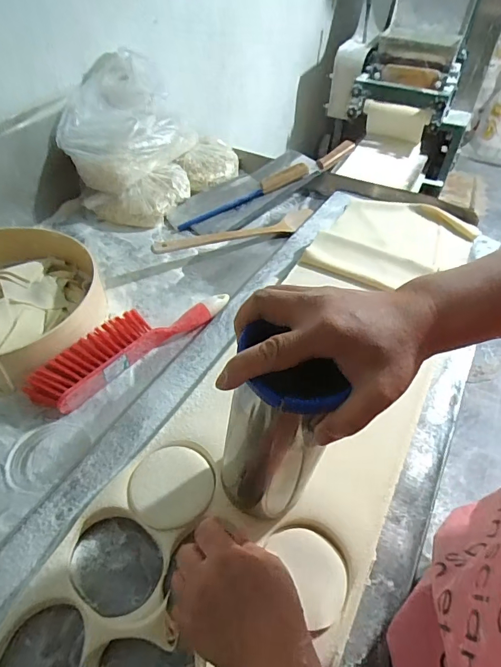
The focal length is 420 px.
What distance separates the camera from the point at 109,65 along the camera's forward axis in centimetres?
85.0

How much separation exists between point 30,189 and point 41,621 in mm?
694

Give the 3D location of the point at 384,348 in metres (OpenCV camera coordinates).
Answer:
(0.086, 0.010, 0.267)

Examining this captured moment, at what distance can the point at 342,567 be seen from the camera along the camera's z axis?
0.40 m

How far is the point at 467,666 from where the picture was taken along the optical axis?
208mm

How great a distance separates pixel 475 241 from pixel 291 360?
69.2 cm

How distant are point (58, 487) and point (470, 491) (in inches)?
48.78

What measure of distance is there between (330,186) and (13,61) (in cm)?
64.5

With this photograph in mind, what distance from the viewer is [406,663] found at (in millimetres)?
268

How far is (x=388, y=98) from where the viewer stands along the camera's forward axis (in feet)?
5.34

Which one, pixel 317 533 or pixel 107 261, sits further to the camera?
pixel 107 261

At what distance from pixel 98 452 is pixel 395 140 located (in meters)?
1.75

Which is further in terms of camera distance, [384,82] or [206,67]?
[384,82]

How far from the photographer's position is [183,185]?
87.0cm

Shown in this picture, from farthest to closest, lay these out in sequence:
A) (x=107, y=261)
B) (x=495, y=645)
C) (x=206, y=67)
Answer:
(x=206, y=67) → (x=107, y=261) → (x=495, y=645)

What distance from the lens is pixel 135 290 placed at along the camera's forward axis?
70.6 centimetres

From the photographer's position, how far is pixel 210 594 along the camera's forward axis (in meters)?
0.30

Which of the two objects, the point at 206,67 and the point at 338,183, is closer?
the point at 338,183

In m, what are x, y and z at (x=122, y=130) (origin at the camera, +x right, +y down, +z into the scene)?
(-0.248, -0.391, 0.808)

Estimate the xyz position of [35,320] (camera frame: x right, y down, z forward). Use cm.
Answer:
(-30.3, -1.9, 59.1)

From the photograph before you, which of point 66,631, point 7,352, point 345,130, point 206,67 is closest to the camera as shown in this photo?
point 66,631

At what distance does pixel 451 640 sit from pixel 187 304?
54.6 cm

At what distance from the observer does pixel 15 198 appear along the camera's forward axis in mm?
750
